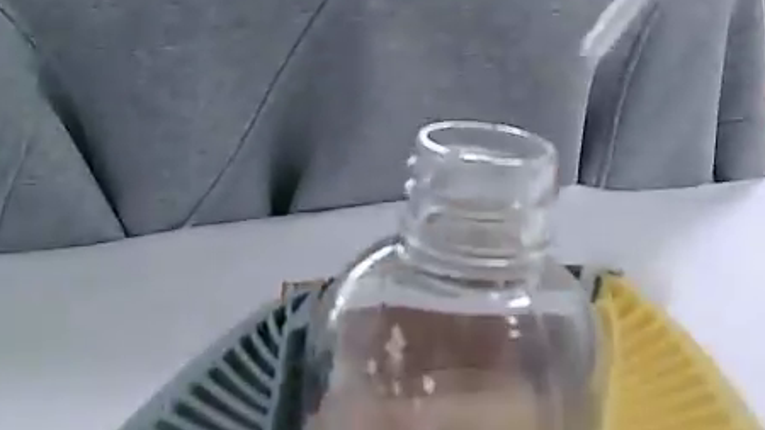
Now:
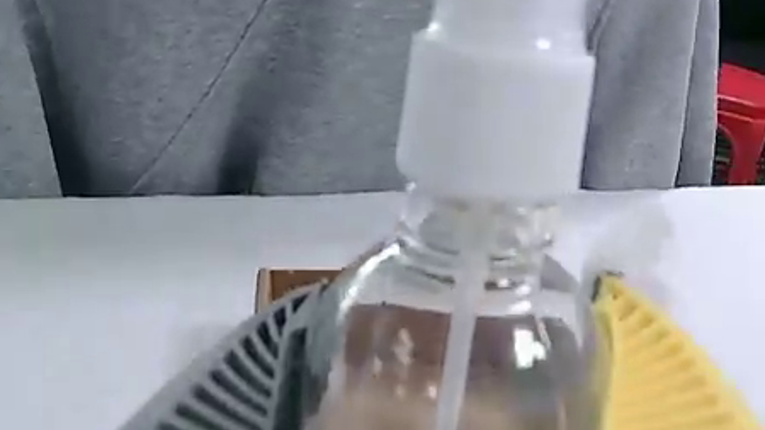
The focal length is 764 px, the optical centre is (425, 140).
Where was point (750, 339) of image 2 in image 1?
out of view
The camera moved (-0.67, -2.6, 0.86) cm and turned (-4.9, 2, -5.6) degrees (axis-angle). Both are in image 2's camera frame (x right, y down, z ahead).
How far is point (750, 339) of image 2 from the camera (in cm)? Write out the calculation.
Same point in image 1: out of view, so can't triangulate
Depth by eye ≈ 44.1 cm
